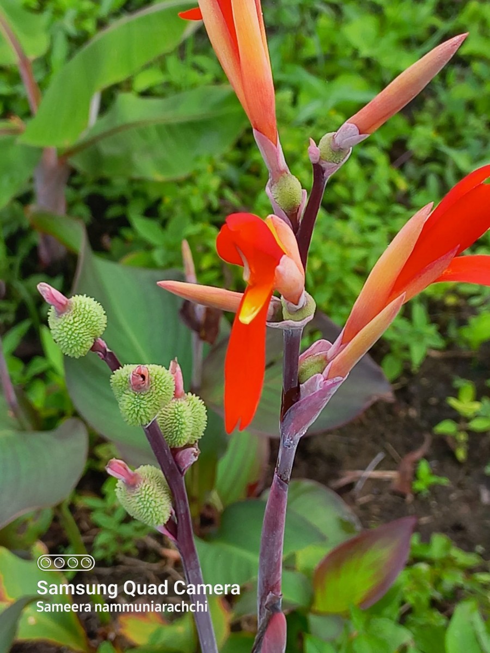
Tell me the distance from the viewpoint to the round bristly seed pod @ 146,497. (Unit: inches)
About 12.0 inches.

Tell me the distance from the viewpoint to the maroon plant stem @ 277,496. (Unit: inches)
About 12.3 inches.

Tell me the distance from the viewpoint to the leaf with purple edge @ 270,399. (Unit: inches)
About 21.4 inches.

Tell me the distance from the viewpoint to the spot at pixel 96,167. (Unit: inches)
About 30.9 inches.

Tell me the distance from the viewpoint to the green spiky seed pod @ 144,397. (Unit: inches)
About 11.0 inches.

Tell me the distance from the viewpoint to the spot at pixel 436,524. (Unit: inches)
About 27.7 inches.

